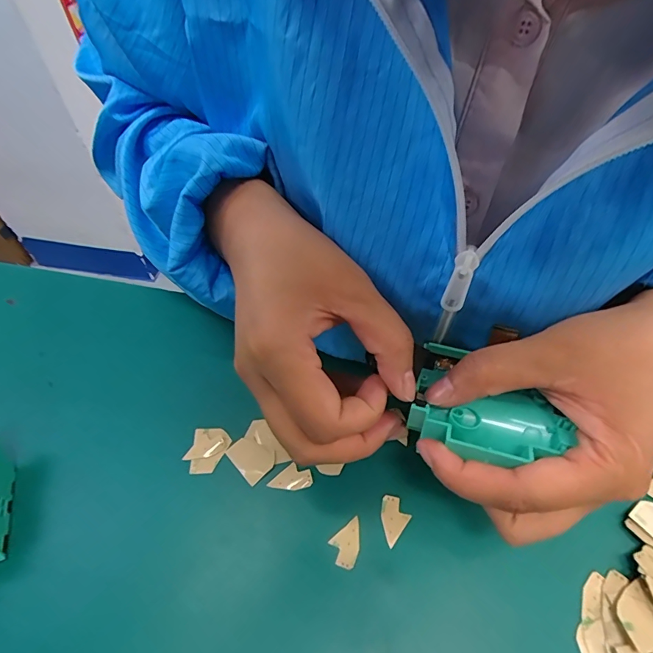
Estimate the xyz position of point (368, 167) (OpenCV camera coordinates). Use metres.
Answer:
(0.020, -0.075, 0.195)

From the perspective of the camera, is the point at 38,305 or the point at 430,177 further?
the point at 38,305

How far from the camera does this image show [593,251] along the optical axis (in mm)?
182

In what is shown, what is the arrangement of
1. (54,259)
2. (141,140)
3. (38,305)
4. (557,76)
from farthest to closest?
(54,259)
(38,305)
(141,140)
(557,76)

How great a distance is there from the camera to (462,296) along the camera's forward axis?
7.87 inches

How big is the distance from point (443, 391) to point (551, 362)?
4.8 centimetres

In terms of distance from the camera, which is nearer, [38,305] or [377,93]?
[377,93]

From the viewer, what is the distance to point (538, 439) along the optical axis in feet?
0.628

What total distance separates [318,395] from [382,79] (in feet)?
0.468

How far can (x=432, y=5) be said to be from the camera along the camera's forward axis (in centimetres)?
14.3

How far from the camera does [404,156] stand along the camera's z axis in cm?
19.1

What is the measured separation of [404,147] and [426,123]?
14mm

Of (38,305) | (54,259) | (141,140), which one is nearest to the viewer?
(141,140)

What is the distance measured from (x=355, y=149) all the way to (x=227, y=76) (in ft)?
0.285

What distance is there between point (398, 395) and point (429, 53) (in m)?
0.136

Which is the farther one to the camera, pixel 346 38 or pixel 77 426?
pixel 77 426

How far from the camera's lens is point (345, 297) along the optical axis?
0.189m

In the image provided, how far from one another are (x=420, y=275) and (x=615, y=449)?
0.360ft

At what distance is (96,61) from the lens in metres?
0.321

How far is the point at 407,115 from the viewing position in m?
0.184

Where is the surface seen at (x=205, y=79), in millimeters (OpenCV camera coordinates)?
(-65, -134, 223)

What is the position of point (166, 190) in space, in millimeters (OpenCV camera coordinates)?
(-94, -80, 242)

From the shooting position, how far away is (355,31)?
0.179 metres
